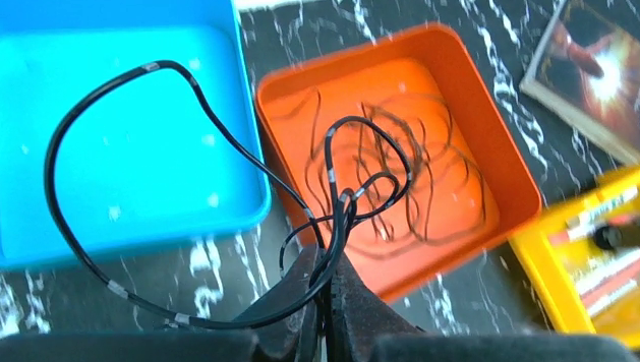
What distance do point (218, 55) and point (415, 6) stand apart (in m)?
0.205

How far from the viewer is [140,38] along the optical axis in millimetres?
367

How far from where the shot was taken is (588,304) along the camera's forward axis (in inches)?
15.14

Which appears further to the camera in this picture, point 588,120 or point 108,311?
point 588,120

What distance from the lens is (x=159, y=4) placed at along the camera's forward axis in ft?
1.131

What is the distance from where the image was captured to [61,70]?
0.347 metres

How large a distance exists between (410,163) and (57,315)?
0.299 metres

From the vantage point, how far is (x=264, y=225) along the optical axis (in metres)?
0.353

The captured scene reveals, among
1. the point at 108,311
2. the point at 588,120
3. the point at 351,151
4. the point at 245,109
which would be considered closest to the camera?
the point at 108,311

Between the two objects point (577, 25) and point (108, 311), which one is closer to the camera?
point (108, 311)

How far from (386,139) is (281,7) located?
0.155 metres

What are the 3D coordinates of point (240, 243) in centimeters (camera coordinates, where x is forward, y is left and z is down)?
(34.5, 6.2, 4.9)

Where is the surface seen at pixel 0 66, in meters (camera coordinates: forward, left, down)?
(0.336, 0.238, -0.085)

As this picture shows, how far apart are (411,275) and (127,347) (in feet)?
1.156

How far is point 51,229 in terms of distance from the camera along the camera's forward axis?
31.6 cm

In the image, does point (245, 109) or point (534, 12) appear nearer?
point (245, 109)

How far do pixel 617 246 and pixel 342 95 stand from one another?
29.1 centimetres

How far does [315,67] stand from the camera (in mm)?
340

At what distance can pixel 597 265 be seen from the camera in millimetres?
402

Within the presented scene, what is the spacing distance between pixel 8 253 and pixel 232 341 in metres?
0.345

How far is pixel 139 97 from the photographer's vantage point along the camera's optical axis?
1.165 feet

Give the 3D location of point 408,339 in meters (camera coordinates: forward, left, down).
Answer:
(0.033, -0.007, 0.012)

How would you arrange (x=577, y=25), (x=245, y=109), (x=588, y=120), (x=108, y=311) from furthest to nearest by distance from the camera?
1. (x=577, y=25)
2. (x=588, y=120)
3. (x=245, y=109)
4. (x=108, y=311)
